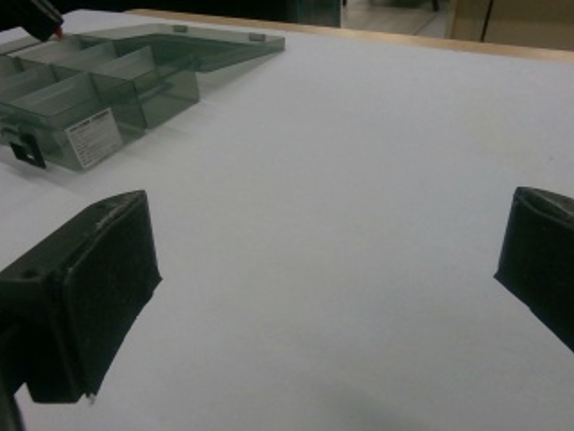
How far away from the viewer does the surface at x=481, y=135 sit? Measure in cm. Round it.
I'd say 26 centimetres.
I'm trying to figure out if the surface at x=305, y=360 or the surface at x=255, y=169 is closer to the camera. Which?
The nearer one is the surface at x=305, y=360.
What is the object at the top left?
It is a see-through plastic organizer box with compartments.
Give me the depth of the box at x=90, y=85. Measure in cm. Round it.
Approximately 30 centimetres.
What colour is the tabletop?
The tabletop is white.
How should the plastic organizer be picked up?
Grip it gently by its sturdy outer walls and keep it level, since its lid is open and anything inside could spill.
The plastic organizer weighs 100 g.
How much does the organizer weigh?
The organizer weighs 100 g.
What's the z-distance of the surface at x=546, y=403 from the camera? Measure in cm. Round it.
Maybe 13 centimetres.
